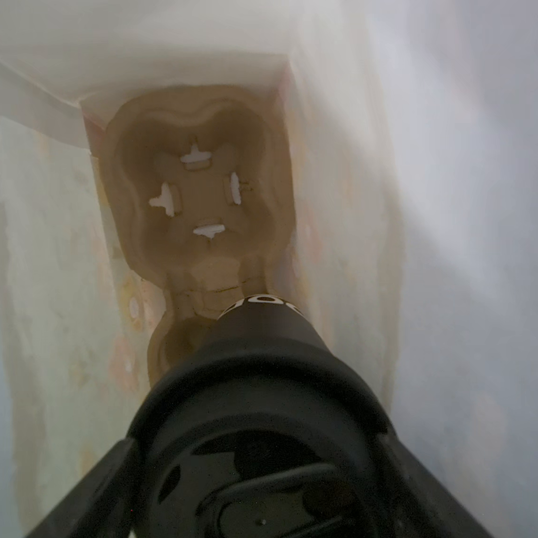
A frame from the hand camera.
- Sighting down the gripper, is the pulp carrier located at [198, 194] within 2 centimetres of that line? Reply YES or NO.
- NO
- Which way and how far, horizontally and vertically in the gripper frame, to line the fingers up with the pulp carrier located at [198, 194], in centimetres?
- 3.5 centimetres left; 3.4 centimetres up
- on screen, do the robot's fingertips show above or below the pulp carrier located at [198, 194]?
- Below
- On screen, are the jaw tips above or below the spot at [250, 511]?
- Above
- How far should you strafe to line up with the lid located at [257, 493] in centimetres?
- 0.2 centimetres right
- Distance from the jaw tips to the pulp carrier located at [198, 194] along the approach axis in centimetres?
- Around 15.5 centimetres
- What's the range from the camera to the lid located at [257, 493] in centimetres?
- Around 8.2 centimetres
